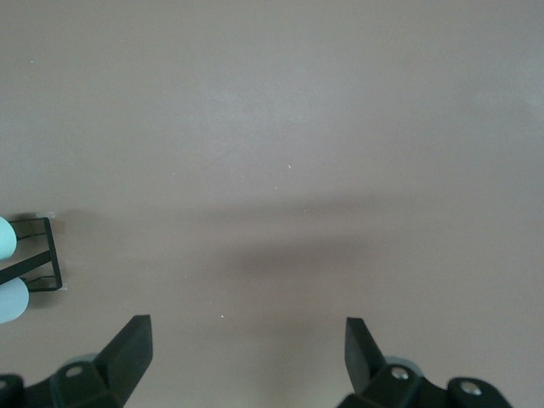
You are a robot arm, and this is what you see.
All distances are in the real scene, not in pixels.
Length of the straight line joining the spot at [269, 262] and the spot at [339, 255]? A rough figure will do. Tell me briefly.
approx 126 millimeters
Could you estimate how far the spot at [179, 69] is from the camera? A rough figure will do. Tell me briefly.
Maybe 531 millimeters.
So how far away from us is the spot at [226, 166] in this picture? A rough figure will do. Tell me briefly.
Looks like 558 millimeters.
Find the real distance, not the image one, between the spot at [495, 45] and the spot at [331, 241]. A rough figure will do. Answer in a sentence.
They're about 419 millimeters apart.
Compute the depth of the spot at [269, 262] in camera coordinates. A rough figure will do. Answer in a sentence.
I'd say 586 millimeters.
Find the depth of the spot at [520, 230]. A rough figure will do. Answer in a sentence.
It's 580 millimeters away.
